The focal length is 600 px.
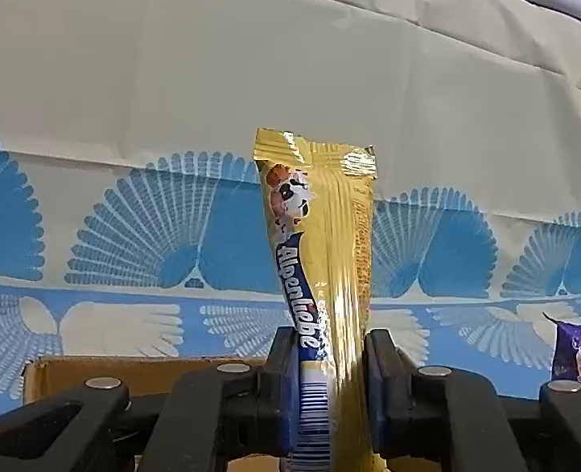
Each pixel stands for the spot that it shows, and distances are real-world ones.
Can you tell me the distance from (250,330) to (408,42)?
0.386 meters

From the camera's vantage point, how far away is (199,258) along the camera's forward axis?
2.158ft

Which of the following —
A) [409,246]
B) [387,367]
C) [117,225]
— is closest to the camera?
[387,367]

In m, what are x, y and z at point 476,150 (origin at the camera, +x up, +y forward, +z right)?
(0.112, 0.763, 0.247)

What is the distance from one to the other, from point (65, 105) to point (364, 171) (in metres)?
0.470

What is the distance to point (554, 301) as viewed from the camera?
867 millimetres

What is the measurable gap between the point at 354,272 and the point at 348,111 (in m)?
0.550

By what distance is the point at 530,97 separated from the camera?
775 millimetres

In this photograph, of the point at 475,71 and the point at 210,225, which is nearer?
the point at 210,225

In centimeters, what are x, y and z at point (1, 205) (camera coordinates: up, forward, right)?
(2.7, 55.3, -29.2)

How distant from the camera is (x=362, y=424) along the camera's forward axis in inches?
5.27

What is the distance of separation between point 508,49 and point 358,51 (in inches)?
9.29

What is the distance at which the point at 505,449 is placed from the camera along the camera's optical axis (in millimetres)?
76

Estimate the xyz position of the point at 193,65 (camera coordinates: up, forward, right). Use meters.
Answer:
(0.175, 0.597, -0.102)

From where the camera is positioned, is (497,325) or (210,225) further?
(497,325)

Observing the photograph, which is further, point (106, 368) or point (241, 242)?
point (241, 242)

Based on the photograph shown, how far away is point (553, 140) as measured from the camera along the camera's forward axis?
0.810 meters

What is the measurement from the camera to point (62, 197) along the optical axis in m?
0.578

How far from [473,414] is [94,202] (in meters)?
0.558

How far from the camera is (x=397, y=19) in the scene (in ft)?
2.212

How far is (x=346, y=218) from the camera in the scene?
0.160m

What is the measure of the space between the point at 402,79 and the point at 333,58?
3.80 inches

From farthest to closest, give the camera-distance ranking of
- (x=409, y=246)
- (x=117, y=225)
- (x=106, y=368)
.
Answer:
(x=409, y=246)
(x=117, y=225)
(x=106, y=368)
